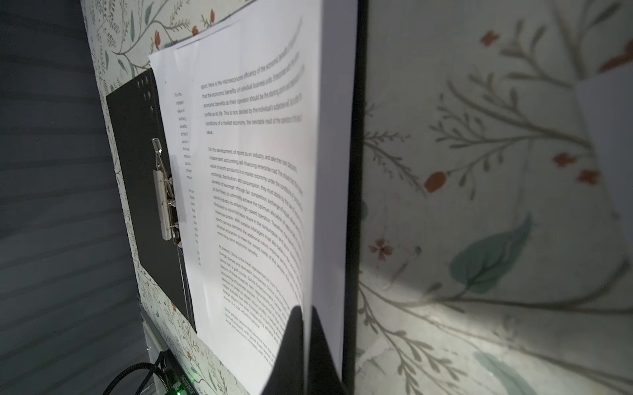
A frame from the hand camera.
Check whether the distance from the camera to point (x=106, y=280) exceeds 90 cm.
no

